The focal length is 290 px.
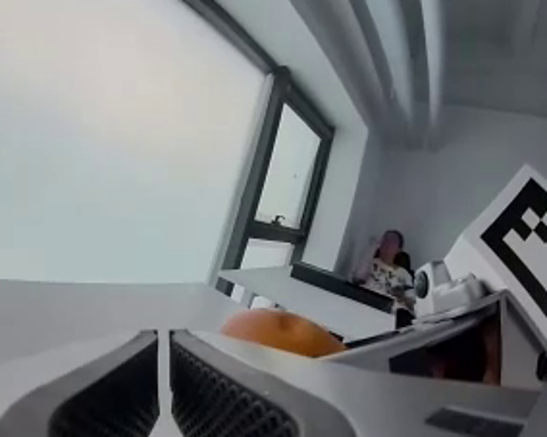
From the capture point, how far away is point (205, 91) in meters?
1.120

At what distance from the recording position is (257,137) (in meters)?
1.467

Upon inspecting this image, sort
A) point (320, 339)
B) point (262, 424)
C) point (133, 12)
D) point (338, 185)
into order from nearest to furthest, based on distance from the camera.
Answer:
1. point (262, 424)
2. point (320, 339)
3. point (133, 12)
4. point (338, 185)

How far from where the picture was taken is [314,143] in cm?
211.6

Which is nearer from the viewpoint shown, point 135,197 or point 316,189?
point 135,197

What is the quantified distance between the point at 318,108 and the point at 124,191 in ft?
4.843

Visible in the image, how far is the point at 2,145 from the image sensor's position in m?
0.512

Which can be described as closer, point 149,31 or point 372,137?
point 149,31

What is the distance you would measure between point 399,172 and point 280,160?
163.8 centimetres

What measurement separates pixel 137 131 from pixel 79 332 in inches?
29.59

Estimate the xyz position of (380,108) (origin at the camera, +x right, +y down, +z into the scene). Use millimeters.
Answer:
(838, -797, 2191)

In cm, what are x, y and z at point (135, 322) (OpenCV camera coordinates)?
(-21.4, 17.8, 43.0)

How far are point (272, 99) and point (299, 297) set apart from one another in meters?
0.972

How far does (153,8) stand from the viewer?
79.6cm

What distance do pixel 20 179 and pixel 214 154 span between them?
0.832 m

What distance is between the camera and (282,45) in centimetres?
124.3

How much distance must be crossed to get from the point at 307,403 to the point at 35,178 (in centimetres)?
87.1

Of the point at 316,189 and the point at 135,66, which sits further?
the point at 316,189

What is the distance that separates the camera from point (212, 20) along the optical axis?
3.327 feet

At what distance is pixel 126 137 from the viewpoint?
853 mm

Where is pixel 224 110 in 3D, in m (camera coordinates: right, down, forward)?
(-0.204, -0.488, 1.256)

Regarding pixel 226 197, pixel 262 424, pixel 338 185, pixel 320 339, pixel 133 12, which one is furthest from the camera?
pixel 338 185

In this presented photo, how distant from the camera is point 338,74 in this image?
1438 mm
